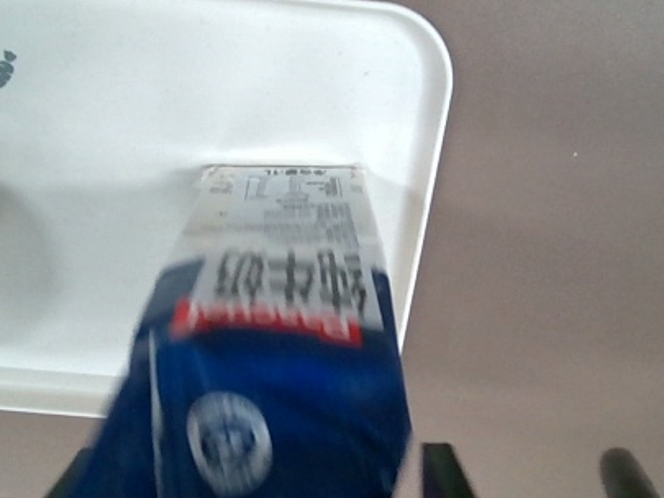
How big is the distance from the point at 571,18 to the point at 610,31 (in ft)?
0.063

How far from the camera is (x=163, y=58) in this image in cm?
26.8

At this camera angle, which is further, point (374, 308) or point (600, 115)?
point (600, 115)

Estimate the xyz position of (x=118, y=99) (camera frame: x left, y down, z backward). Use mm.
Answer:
(94, -66, -274)

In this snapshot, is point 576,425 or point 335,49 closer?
point 335,49

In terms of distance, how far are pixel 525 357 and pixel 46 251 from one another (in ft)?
0.833

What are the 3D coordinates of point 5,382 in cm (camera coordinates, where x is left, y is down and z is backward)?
(17.2, 7.0, -32.8)

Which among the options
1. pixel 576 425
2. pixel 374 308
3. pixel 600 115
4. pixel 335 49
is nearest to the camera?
pixel 374 308

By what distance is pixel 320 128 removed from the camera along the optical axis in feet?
0.932

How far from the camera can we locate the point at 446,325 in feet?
1.106

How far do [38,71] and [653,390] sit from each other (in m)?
0.358

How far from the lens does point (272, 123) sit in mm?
282

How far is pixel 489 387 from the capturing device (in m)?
0.356

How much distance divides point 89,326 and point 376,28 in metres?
0.202

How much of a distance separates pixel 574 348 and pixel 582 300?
0.029m

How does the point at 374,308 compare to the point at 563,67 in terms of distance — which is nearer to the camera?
the point at 374,308

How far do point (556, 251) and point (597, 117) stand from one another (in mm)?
69

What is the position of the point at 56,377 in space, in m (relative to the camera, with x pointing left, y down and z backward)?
(0.145, 0.068, -0.330)

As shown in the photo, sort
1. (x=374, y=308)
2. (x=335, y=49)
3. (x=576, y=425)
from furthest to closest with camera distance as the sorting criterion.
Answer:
1. (x=576, y=425)
2. (x=335, y=49)
3. (x=374, y=308)

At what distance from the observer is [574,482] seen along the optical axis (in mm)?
388

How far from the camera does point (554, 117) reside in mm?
294

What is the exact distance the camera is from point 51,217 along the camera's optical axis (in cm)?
29.5

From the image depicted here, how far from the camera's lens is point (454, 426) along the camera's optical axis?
0.365m
